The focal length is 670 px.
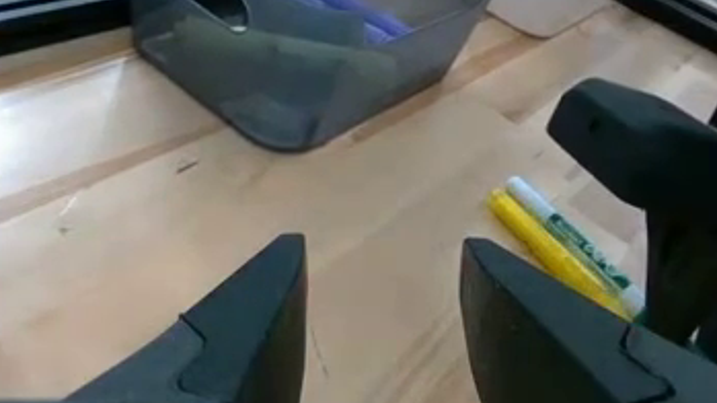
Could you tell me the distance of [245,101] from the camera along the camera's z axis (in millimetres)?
310

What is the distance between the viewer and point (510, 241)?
327mm

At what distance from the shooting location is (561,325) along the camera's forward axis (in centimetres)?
7.7

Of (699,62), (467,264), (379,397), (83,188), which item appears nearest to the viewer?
(467,264)

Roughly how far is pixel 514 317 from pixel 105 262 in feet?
0.645

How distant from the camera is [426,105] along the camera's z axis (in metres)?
0.400

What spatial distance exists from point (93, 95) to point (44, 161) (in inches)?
2.09

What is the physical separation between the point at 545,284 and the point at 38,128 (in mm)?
262

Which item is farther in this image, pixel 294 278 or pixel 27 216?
pixel 27 216

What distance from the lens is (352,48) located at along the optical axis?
0.293 metres

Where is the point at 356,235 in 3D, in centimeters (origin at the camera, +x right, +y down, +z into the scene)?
(-0.1, 1.5, 29.7)

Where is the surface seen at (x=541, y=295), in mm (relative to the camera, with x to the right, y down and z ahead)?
(23, 12, 85)

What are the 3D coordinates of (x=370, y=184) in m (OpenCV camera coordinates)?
(0.006, -0.009, 0.327)

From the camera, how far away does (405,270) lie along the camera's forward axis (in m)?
0.290

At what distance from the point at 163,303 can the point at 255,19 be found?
12.3 centimetres

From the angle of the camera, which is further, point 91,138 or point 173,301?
point 91,138

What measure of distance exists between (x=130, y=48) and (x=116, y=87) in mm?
37

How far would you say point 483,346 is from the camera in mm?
96

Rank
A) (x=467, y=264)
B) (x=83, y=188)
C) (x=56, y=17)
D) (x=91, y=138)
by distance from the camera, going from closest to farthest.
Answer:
(x=467, y=264), (x=83, y=188), (x=91, y=138), (x=56, y=17)

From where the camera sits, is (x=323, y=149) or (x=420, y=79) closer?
(x=323, y=149)

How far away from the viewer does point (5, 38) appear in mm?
315

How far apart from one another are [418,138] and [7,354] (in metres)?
0.231

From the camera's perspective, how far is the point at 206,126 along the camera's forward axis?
0.322 metres
